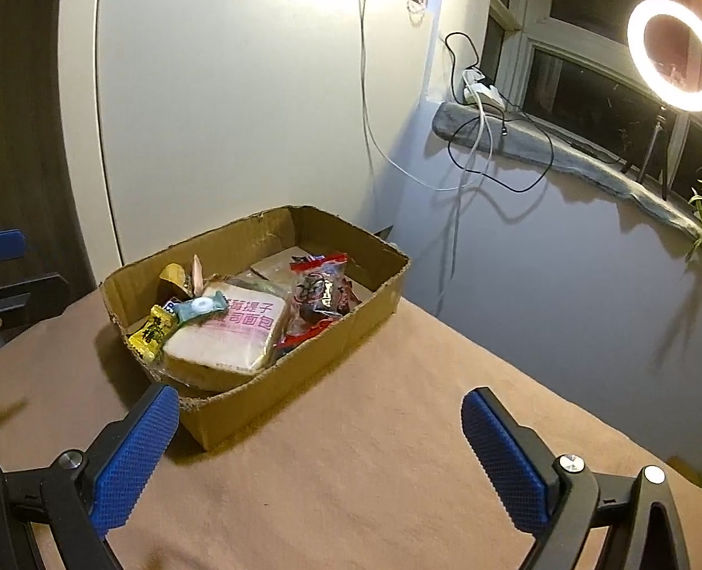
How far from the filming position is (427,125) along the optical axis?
2.243ft

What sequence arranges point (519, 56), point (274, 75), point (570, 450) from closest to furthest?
point (570, 450) < point (274, 75) < point (519, 56)

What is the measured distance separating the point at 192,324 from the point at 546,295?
2.211 ft

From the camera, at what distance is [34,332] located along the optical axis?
24.4cm

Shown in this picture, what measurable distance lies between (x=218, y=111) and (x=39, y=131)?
0.207m

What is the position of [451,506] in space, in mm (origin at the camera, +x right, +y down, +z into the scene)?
(78, 161, 211)

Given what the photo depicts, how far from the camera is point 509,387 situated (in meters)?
0.314

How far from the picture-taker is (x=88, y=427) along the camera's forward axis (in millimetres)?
193

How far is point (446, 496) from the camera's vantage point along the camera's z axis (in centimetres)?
21.7

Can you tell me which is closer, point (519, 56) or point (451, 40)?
point (451, 40)

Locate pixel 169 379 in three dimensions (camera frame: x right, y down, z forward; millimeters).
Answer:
(-138, 73, 233)

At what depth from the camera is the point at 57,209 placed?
0.250m

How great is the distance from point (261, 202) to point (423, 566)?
47.0 cm

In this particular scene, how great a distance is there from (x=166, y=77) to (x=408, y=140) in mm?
546

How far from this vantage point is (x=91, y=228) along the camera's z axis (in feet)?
0.917

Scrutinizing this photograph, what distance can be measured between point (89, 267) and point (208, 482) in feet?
0.860

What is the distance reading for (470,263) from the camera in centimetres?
75.3

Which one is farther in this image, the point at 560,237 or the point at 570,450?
the point at 560,237

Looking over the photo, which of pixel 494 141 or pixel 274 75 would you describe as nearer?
pixel 274 75

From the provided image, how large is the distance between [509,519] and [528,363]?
1.990 ft

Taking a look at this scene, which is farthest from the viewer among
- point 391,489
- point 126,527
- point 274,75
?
point 274,75

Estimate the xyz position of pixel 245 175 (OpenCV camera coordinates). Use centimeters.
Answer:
(-13.8, -14.7, 43.1)

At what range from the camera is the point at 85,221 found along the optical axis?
27.0 centimetres
